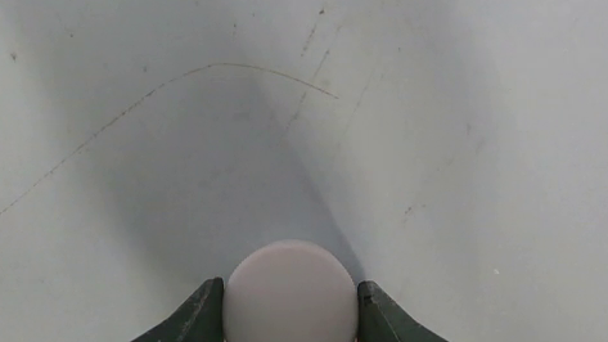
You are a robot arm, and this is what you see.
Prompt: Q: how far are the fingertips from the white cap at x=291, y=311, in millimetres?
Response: The white cap at x=291, y=311 is 15 mm away.

